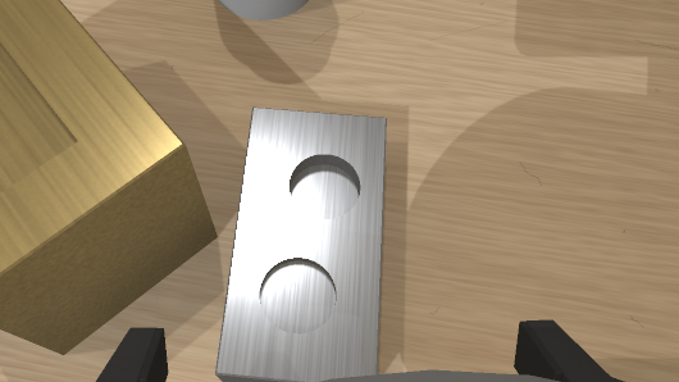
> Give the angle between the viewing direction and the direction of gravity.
~24°.
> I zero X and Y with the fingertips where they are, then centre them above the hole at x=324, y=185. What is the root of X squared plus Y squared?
~2 inches.
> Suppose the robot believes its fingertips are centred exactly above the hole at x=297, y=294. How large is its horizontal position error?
~1 inch.
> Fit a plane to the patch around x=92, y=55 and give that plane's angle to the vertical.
~90°.
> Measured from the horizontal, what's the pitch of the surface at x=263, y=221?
~0°.
